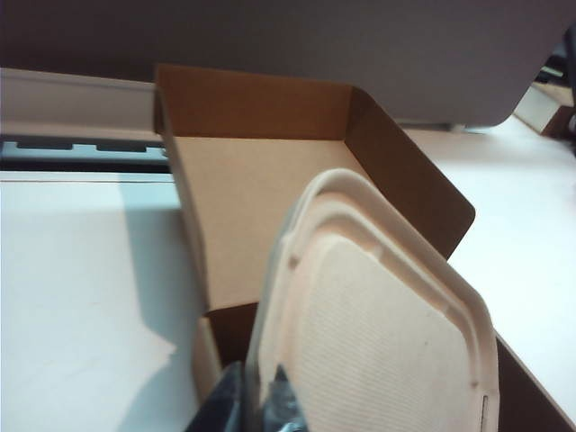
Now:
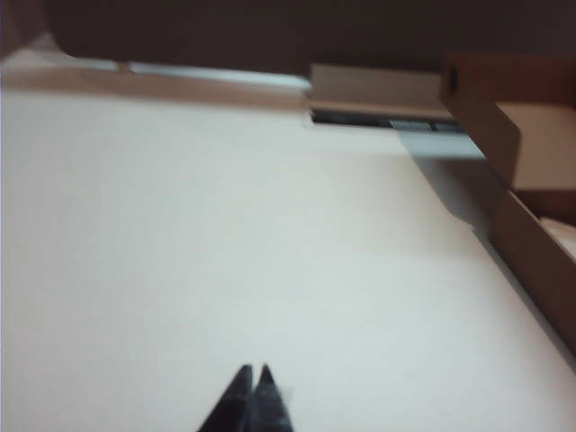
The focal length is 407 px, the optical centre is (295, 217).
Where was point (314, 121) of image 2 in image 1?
out of view
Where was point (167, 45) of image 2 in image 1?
out of view
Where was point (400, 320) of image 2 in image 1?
out of view
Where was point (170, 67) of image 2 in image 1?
out of view
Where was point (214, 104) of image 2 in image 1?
out of view
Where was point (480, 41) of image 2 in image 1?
[239, 39]
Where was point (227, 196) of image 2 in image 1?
out of view
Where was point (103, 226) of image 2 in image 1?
out of view
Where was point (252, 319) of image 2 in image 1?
out of view
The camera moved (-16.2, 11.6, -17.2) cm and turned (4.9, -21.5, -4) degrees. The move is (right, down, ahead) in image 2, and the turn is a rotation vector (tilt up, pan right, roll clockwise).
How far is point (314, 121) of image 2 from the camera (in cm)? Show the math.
Same point in image 1: out of view, so can't triangulate
Depth ≈ 62.6 cm
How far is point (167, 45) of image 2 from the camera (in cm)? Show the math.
Same point in image 1: out of view, so can't triangulate
Depth ≈ 67.0 cm
